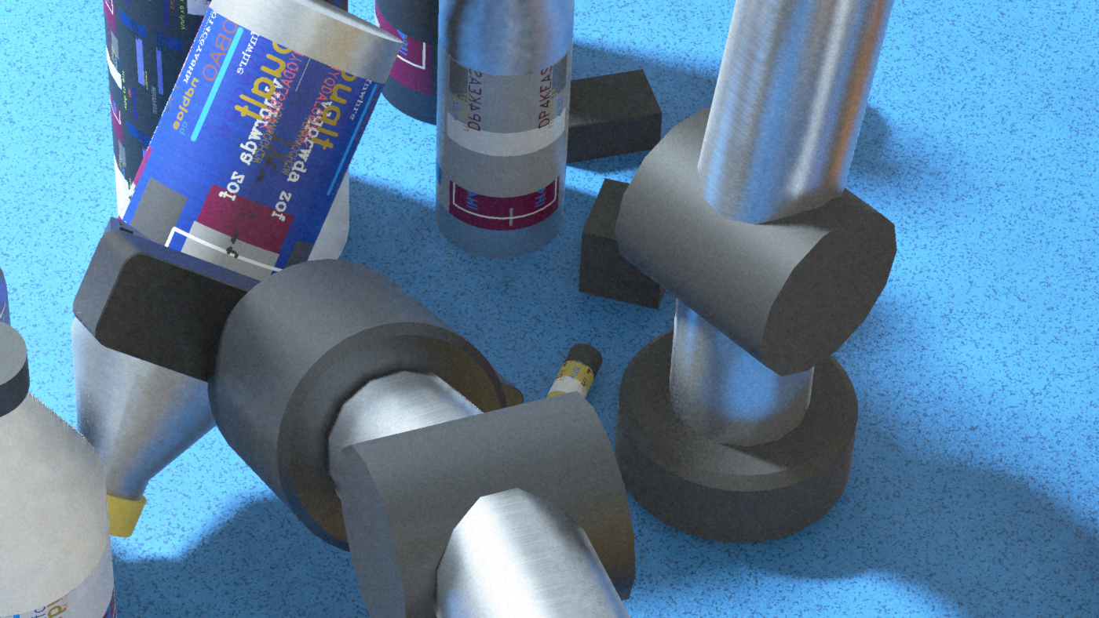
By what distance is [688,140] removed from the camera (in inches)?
46.73

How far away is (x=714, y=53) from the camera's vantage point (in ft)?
4.716

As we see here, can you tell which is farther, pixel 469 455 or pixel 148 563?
pixel 148 563

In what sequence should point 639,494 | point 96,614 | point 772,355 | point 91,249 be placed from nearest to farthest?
1. point 96,614
2. point 772,355
3. point 639,494
4. point 91,249

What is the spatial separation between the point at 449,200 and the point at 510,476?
0.405 metres

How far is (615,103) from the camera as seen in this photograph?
1.384m

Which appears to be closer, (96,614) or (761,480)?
(96,614)

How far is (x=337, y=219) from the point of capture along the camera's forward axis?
133.1cm

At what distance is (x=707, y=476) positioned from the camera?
48.32 inches

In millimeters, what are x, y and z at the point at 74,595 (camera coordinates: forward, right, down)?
(1076, -145, 87)

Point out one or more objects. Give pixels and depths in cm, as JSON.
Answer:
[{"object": "block", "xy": [612, 116], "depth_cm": 137.9}]

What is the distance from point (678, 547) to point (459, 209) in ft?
0.560

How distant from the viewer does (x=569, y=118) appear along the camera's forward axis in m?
1.377

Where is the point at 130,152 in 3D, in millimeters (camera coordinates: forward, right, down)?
(1293, -153, -57)

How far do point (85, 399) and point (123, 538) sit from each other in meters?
0.071

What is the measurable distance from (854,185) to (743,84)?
0.824 ft

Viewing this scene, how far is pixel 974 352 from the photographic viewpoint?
1322 millimetres

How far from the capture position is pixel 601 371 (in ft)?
4.291
